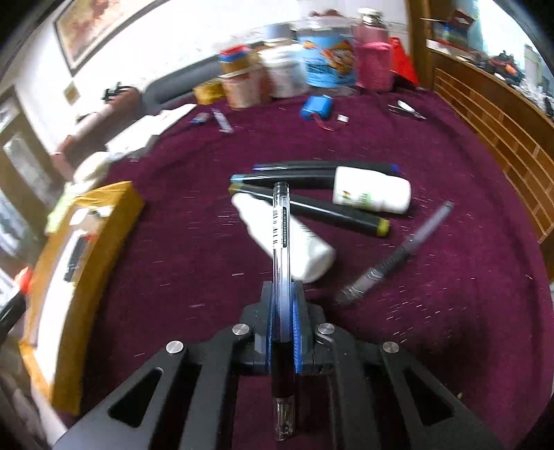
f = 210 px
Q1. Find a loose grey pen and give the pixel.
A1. (399, 255)

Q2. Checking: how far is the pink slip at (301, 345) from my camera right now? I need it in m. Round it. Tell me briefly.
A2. I can't spot any pink slip.

